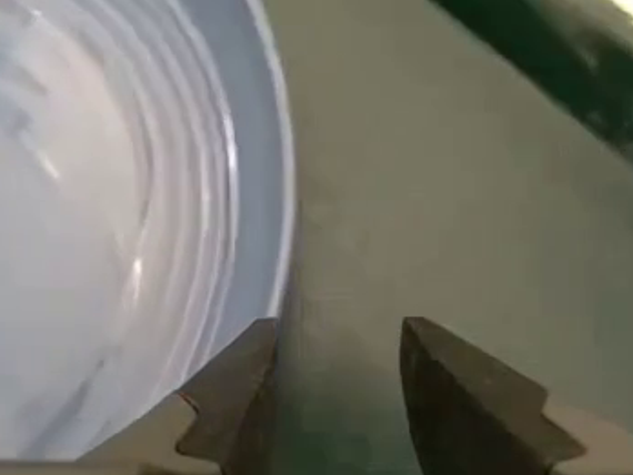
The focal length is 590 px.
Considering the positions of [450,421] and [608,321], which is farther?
[608,321]

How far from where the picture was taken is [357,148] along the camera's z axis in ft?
0.52

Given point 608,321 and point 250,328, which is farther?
point 608,321

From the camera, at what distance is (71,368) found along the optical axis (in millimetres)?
141

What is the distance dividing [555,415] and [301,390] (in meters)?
0.08

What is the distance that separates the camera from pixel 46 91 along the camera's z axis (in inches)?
6.04

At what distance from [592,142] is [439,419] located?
102mm

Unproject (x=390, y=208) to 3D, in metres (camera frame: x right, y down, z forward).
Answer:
(0.019, -0.007, 0.153)

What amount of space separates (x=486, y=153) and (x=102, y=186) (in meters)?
0.10

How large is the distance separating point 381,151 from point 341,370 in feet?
0.19

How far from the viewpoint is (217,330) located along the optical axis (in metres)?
0.14

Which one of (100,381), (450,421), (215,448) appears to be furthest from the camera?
(100,381)

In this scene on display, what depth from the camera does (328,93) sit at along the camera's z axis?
162mm

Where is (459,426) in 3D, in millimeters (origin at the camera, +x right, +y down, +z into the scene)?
(19, 25, 79)

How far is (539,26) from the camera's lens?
0.522 feet

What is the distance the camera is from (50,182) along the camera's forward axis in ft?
0.49

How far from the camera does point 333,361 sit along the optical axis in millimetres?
145

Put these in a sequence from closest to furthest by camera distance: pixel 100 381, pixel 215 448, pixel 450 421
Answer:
1. pixel 215 448
2. pixel 450 421
3. pixel 100 381

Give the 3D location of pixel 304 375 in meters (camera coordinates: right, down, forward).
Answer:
(-0.003, 0.034, 0.145)

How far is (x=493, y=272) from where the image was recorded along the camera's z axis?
147 mm

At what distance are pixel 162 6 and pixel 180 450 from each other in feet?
0.42

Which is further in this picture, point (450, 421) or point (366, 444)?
point (366, 444)

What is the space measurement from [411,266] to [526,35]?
71 millimetres
